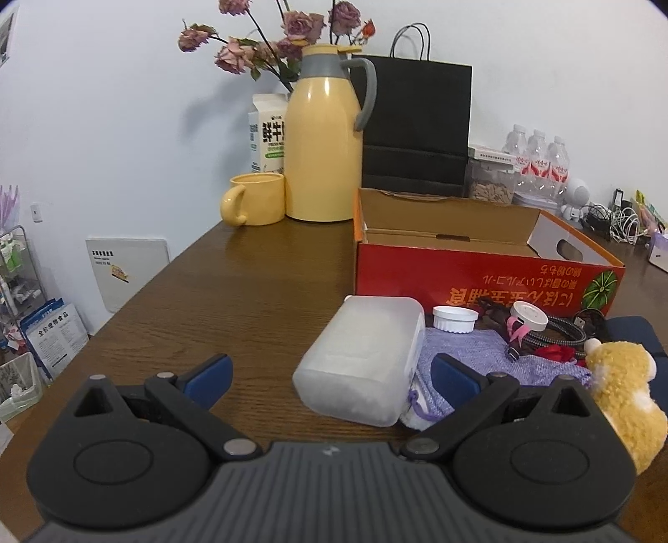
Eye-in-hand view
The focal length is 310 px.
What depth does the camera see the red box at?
10.2in
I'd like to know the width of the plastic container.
2.5in
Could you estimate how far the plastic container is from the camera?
6.5in
